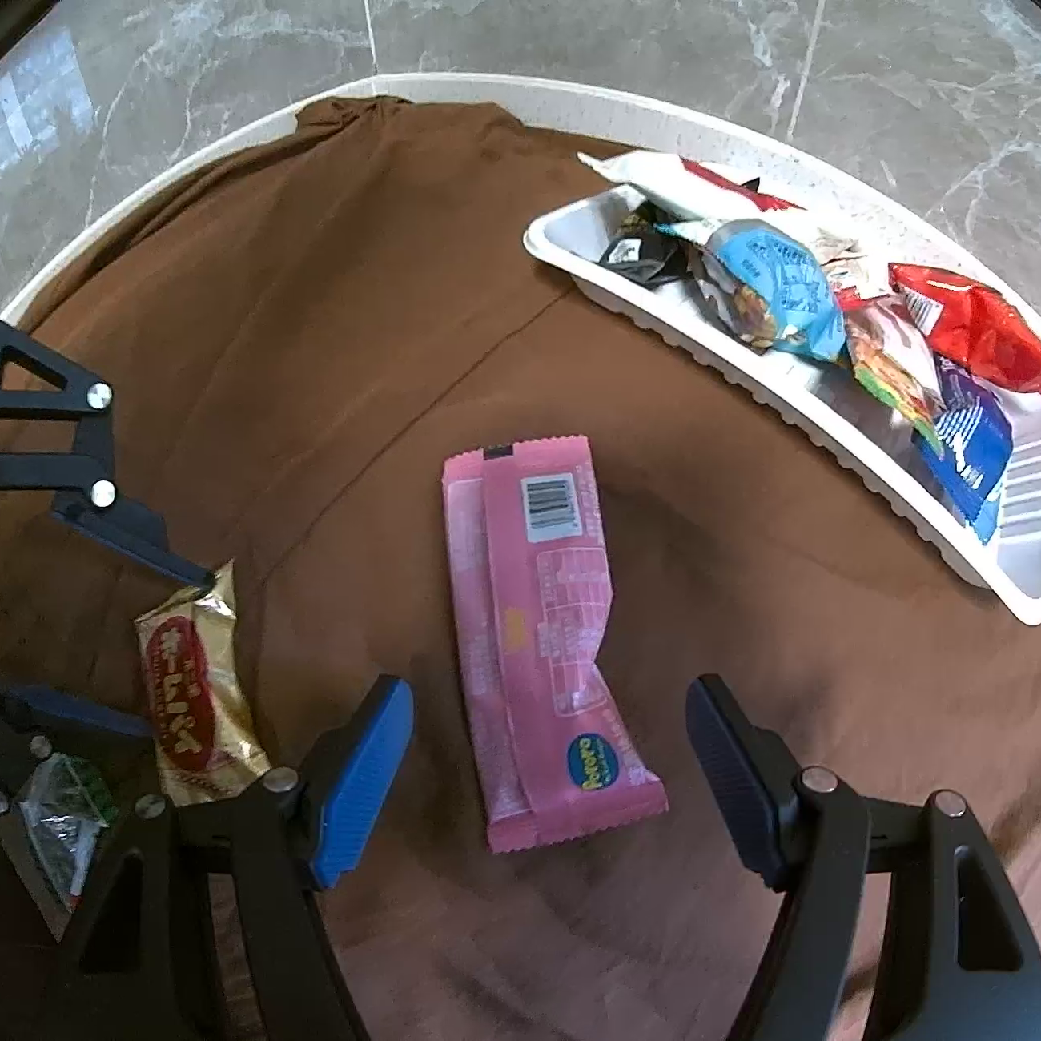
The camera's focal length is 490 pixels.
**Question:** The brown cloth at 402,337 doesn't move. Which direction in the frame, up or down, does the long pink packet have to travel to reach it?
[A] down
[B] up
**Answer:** [B]

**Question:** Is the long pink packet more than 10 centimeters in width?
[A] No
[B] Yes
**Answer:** [A]

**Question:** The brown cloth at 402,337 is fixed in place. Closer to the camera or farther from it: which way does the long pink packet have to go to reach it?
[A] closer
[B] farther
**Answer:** [B]

